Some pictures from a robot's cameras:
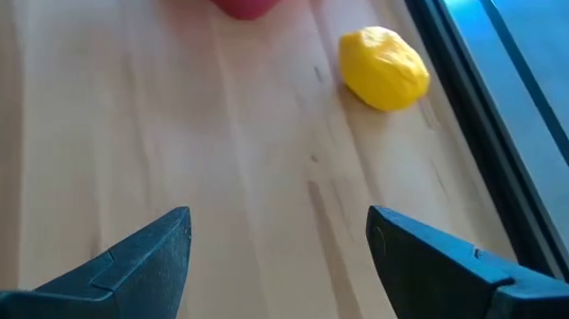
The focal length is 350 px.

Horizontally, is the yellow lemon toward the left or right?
Right.
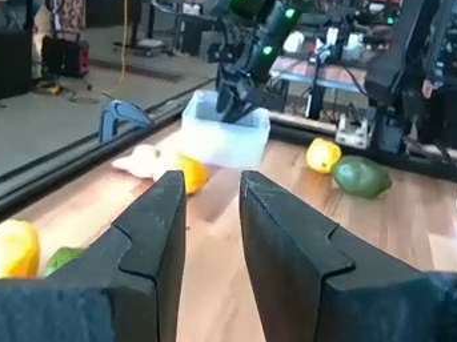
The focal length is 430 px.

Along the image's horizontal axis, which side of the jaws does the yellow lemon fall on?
Left.
